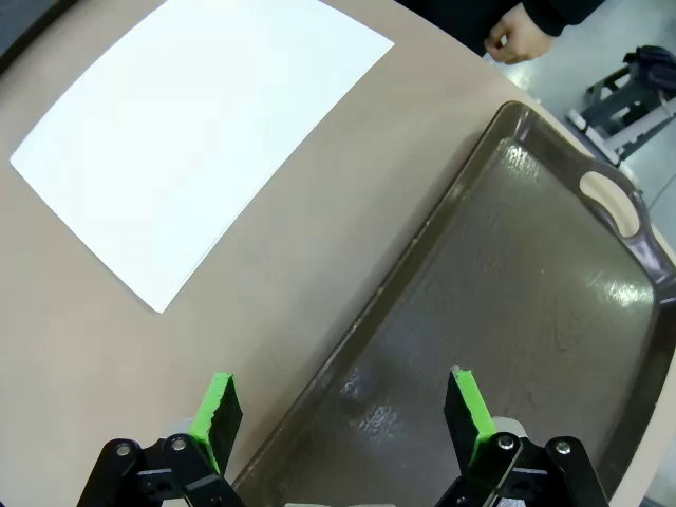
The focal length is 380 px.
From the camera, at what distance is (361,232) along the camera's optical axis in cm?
26.4

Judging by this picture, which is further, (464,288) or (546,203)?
(546,203)

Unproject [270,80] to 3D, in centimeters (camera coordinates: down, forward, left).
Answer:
(-14.8, 27.7, 5.6)

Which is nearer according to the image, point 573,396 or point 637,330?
point 573,396

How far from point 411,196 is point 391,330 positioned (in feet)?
0.324

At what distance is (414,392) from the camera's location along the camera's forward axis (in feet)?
0.805

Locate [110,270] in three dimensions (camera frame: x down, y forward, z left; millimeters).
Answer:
(3, 233, 161)

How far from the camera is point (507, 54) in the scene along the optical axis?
0.470 meters

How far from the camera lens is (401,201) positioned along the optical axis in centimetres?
27.4

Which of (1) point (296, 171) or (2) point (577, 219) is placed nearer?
(1) point (296, 171)

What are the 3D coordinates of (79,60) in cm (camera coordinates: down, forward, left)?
(-19.0, 25.6, 24.2)

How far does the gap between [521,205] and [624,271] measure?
0.138 metres

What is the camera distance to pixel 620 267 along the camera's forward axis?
0.970 ft

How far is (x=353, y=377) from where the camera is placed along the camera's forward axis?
24.0 cm

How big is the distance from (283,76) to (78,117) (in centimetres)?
17.8

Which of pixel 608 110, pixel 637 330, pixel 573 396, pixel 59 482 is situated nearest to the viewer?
pixel 59 482

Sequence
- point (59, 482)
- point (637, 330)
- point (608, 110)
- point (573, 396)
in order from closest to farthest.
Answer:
1. point (59, 482)
2. point (573, 396)
3. point (637, 330)
4. point (608, 110)

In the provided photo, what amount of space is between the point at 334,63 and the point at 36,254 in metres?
0.284

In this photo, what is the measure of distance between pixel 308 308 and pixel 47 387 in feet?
0.677

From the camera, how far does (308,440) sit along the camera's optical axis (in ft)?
0.746

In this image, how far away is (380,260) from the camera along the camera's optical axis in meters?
0.263

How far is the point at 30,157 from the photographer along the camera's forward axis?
234mm

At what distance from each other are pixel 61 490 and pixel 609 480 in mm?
451
